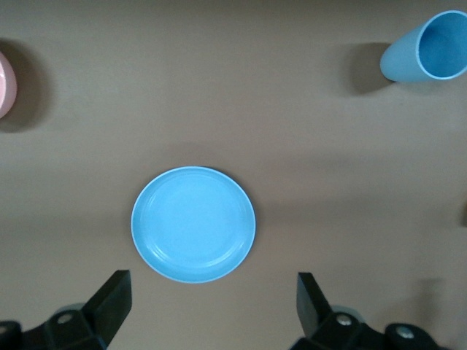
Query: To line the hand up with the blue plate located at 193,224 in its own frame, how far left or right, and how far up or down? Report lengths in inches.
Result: left by 2.2 / down by 2.2
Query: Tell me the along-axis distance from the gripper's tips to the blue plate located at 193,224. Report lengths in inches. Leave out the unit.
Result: 12.0
